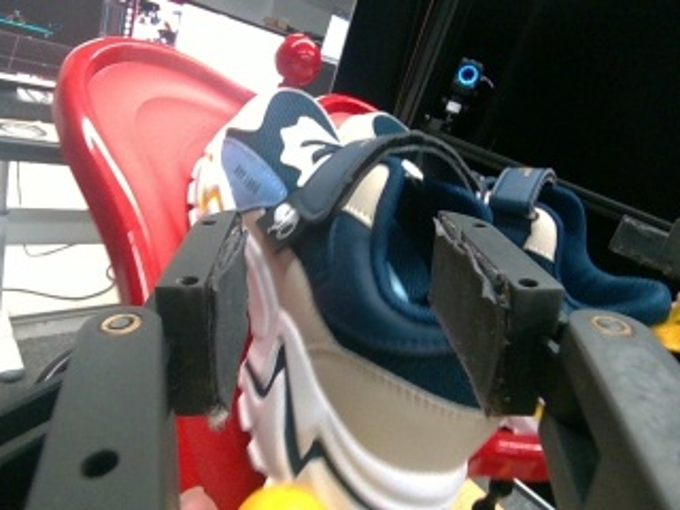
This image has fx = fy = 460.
front-most of pixel (239, 41), pixel (11, 453) = Pixel (11, 453).
viewer distance to pixel (366, 107) = 0.39 m.
pixel (149, 311)-pixel (185, 37) closer to camera = Pixel (149, 311).
proximity winner pixel (117, 107) vs pixel (653, 132) = Pixel (117, 107).
spatial distance pixel (11, 453) to pixel (117, 107) = 0.20 m.
point-to-point distance pixel (653, 132)–pixel (149, 311) = 1.37 m.
